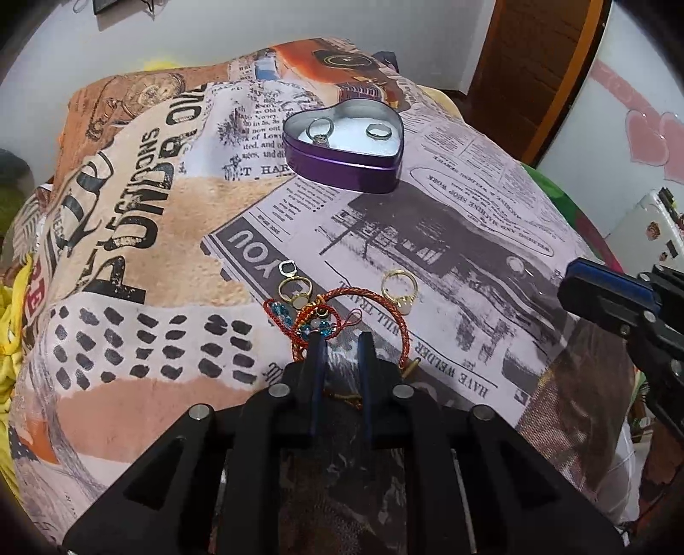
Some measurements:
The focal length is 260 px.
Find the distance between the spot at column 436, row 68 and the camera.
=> ~136 centimetres
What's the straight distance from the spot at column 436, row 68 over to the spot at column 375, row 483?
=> ~213 centimetres
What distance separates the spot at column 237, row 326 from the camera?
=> ~12 centimetres
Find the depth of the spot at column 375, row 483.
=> ~8 centimetres
